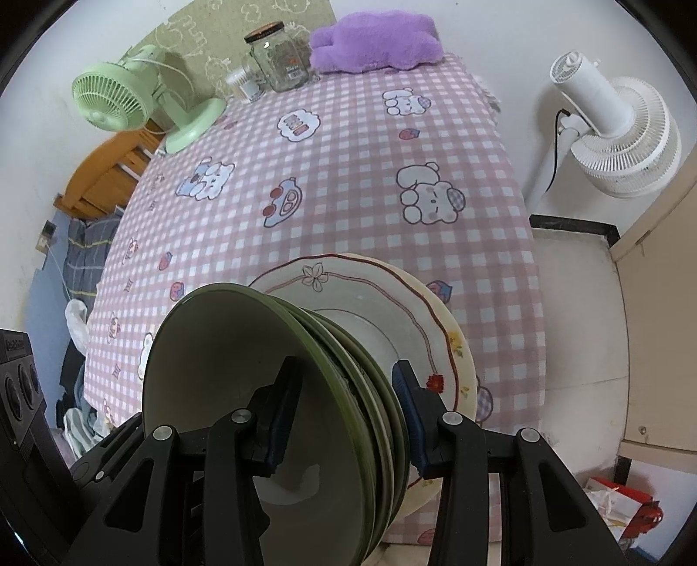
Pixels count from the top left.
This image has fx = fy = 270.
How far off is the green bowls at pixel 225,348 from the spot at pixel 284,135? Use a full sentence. The vector from the spot at pixel 284,135 to the green bowls at pixel 225,348 has a length of 32.9 centimeters.
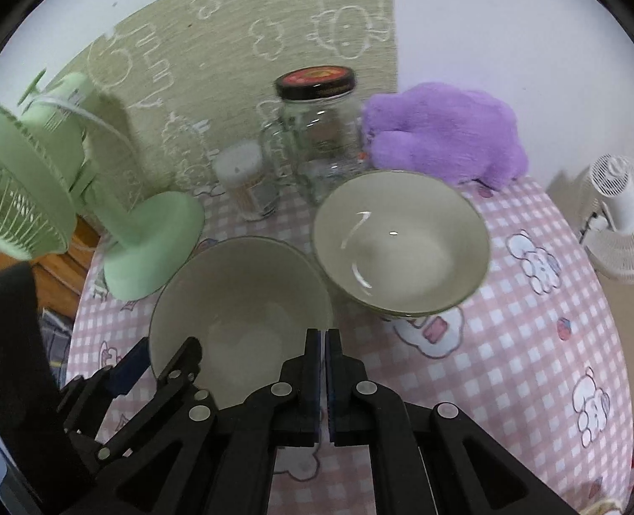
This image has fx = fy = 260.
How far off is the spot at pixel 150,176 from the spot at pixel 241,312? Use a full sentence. The vector from the spot at pixel 241,312 to the spot at pixel 150,176 has a length of 29.6 centimeters.
